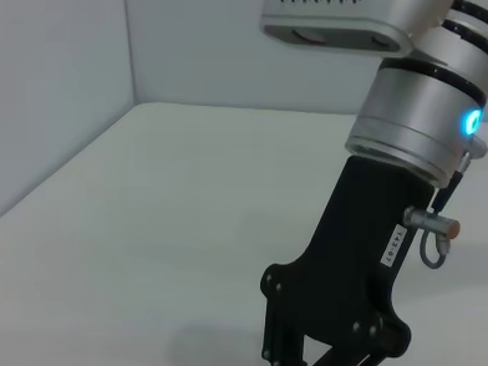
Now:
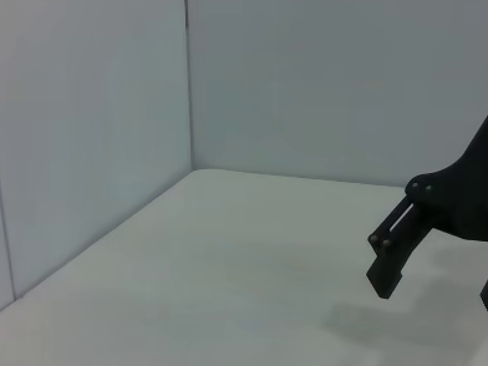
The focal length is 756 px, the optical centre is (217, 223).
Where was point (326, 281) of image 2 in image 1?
[278, 218]
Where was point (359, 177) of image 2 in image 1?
[306, 106]
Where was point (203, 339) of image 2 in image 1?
[155, 285]
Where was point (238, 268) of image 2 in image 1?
[188, 208]
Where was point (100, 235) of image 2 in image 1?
[41, 180]
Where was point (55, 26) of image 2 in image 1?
out of view
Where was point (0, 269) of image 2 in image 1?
out of view
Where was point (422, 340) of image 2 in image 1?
hidden
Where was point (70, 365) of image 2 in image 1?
[17, 320]
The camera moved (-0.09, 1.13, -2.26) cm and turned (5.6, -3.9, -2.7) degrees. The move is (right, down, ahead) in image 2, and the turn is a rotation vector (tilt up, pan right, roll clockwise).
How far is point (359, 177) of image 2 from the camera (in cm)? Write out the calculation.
Same point in image 1: (306, 106)
Lens distortion: small
Corrected for the turn = (306, 106) rotated by (-5.6, 3.9, 2.7) degrees = (361, 185)
Disparity in y = 185 - 177 = 8 px, too small to triangulate
Estimated depth ≈ 92.9 cm
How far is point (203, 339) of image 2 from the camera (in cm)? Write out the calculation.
Same point in image 1: (155, 285)
Lens distortion: small
Corrected for the turn = (155, 285) rotated by (-5.6, 3.9, 2.7) degrees = (202, 358)
Disparity in y = 358 - 339 = 19 px
Pixels from centre = 358 - 223 = 135 px
Depth = (focal length · move down - pixels from centre · move ahead) / disparity = (756 · 1.13 - 135 · (-2.26)) / 19 = (854.28 - (-305.1)) / 19 = 1159.38 / 19 = 61.0 cm
